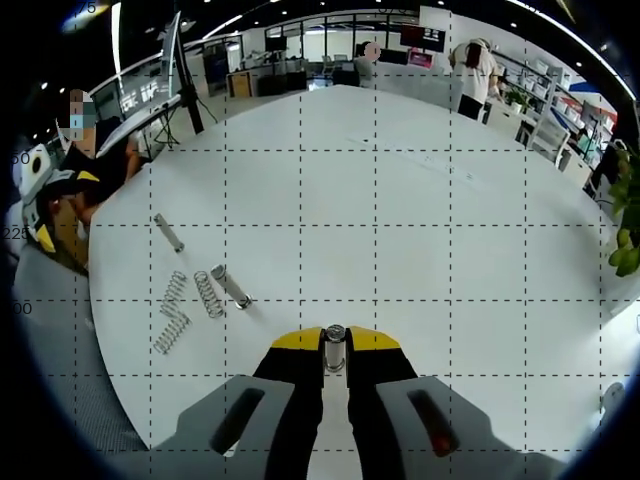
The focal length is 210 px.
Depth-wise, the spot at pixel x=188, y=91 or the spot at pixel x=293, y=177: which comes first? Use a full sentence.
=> Of the spot at pixel x=188, y=91 and the spot at pixel x=293, y=177, the shallower in depth is the spot at pixel x=293, y=177.
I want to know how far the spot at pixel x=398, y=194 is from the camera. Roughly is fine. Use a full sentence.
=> The spot at pixel x=398, y=194 appears at a camera distance of 28 centimetres.
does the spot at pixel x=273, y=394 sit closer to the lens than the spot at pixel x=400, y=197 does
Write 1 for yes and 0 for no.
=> 1
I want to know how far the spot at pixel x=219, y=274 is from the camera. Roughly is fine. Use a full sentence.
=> Seen from the camera, the spot at pixel x=219, y=274 lies at a depth of 14 centimetres.
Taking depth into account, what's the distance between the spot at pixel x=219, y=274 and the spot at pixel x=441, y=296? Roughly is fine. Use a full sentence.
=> Taking depth into account, the spot at pixel x=219, y=274 and the spot at pixel x=441, y=296 are 20 centimetres apart.
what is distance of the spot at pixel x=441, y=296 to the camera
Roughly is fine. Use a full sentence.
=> The camera sees the spot at pixel x=441, y=296 at a depth of 18 centimetres.
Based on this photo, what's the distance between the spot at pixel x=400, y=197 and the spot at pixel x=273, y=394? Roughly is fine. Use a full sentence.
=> The spot at pixel x=400, y=197 and the spot at pixel x=273, y=394 are 28 centimetres apart.
